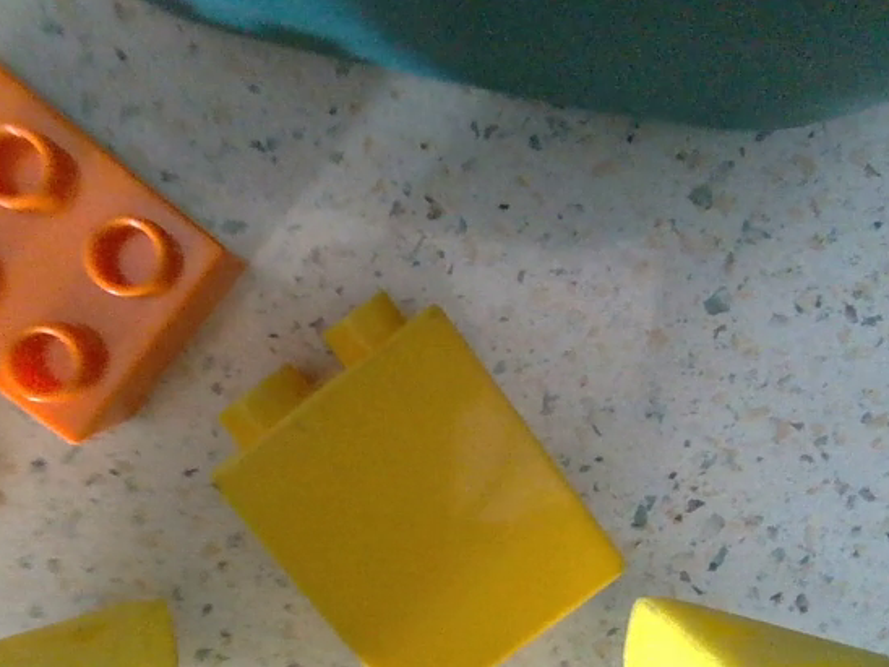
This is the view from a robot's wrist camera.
Vertical direction of the orange brick at (23,211) from the smooth yellow brick at (412,503) in the frame: up
direction to move the orange brick at (23,211) to reach the smooth yellow brick at (412,503), left or right: right
